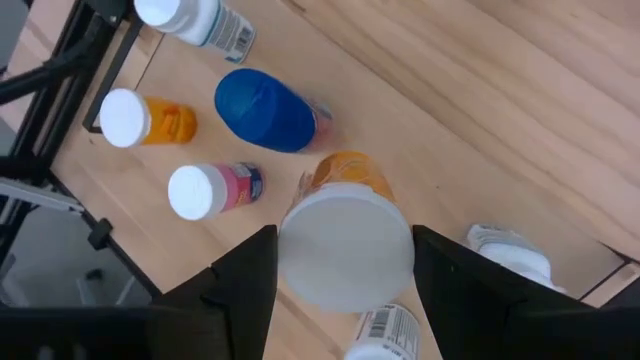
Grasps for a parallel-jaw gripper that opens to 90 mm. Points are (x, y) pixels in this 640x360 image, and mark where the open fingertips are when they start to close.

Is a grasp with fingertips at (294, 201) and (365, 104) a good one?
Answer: No

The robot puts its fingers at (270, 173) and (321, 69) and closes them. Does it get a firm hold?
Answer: Yes

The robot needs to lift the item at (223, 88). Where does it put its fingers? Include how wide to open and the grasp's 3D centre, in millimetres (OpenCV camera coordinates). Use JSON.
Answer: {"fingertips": [[251, 152], [306, 76]], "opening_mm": 62, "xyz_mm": [-25, -44, 213]}

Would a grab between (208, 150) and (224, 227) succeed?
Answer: Yes

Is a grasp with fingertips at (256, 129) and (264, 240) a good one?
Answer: No

